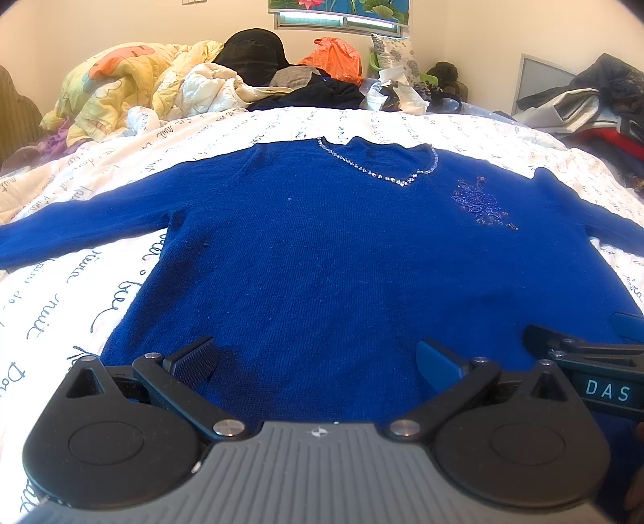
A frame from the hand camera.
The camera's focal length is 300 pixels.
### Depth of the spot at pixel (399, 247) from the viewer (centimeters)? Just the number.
21.0

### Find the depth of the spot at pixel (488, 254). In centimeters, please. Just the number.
20.7

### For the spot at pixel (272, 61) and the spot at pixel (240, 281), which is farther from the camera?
spot at pixel (272, 61)

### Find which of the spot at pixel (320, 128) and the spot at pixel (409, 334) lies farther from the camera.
spot at pixel (320, 128)

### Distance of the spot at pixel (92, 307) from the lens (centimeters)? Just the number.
16.4

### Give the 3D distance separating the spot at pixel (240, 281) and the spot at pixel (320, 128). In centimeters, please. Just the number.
38.9

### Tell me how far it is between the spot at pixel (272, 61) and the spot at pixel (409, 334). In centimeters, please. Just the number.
102.2

